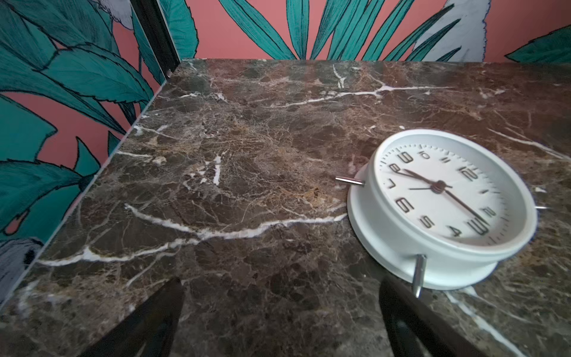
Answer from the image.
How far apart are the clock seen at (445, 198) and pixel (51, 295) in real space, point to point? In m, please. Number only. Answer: 0.304
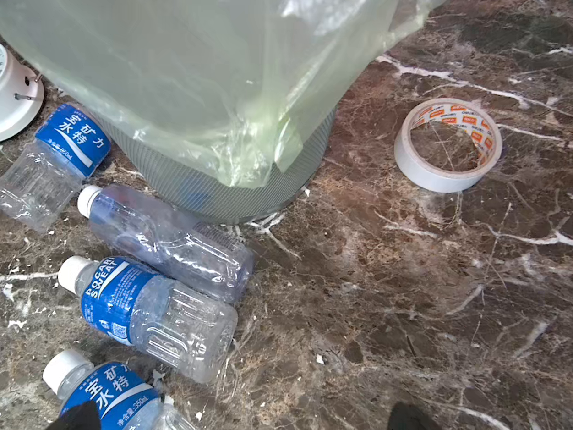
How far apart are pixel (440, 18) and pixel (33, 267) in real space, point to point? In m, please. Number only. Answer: 0.562
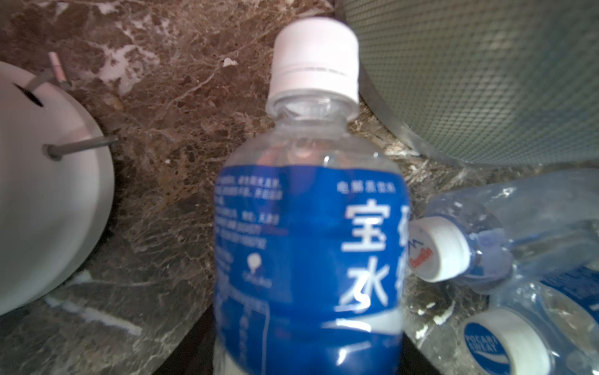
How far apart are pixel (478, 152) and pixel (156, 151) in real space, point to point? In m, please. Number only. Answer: 0.196
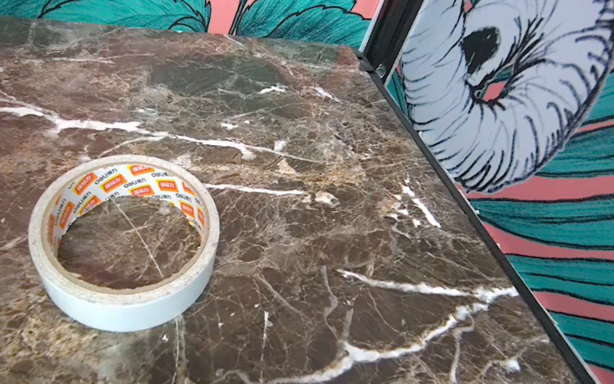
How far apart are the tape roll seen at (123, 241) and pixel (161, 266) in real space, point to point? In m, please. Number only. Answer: 0.026
